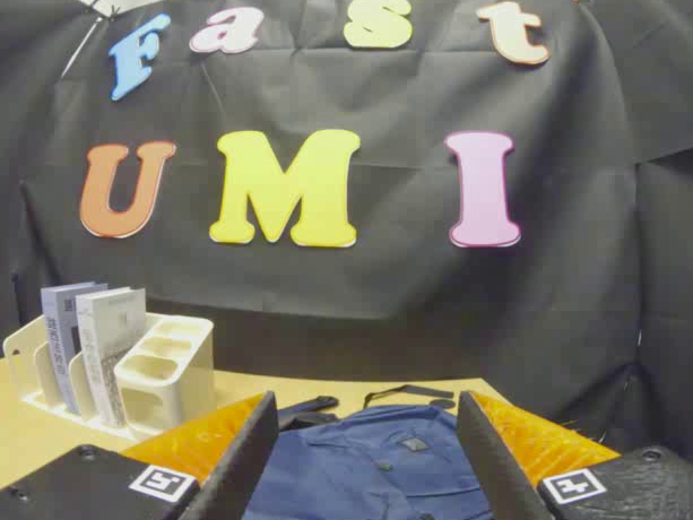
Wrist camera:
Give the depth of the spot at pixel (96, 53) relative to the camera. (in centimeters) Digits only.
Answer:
90.4
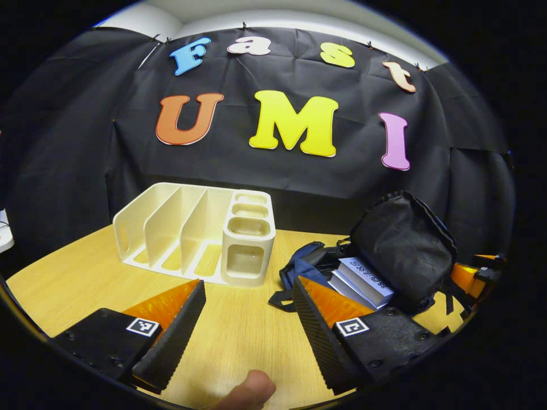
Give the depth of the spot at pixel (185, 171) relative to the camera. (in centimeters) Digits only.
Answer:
64.7
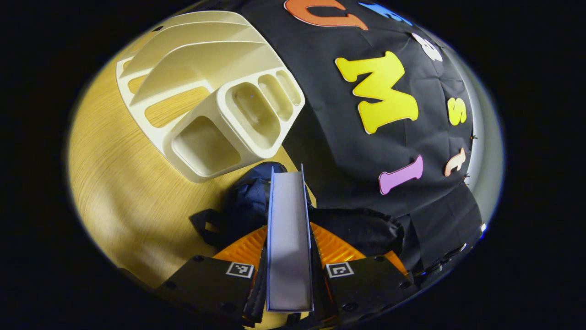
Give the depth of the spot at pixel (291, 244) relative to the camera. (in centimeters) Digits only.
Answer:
10.4
